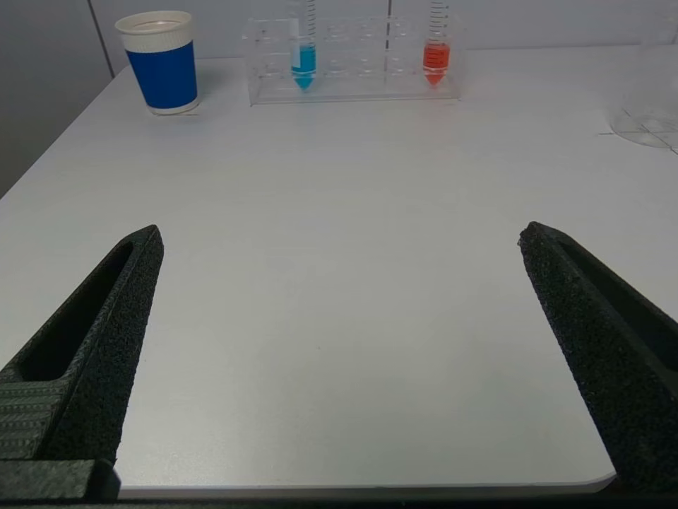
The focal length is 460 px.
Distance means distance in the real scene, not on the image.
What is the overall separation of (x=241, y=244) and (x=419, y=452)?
190mm

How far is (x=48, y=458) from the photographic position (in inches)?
2.48

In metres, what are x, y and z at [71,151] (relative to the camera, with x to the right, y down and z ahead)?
(-0.273, -0.105, 0.445)

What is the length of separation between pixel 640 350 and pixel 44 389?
0.099 meters

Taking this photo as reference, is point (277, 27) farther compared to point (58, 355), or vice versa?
point (277, 27)

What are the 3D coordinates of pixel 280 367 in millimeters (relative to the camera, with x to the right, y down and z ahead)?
(-34, 65, 259)

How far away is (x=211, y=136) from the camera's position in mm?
469

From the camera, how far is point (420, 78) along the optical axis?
1.797ft

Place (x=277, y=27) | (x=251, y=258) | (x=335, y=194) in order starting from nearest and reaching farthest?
(x=251, y=258), (x=335, y=194), (x=277, y=27)

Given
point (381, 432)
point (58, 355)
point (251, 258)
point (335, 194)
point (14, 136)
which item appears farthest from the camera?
point (14, 136)

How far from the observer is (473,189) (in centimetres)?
39.3

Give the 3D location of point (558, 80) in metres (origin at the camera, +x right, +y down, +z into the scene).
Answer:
(0.268, -0.213, 0.572)

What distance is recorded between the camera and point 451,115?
1.637 feet

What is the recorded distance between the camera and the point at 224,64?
628 mm

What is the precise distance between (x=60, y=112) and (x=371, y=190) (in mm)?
651

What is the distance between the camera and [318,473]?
216 mm

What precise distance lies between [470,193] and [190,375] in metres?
0.265

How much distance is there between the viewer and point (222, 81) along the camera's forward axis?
58.1 cm

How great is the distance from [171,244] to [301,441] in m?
0.187

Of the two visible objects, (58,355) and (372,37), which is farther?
(372,37)

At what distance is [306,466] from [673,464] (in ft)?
0.573

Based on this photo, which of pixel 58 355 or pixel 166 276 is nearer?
pixel 58 355

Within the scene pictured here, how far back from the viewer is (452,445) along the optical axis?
227 mm
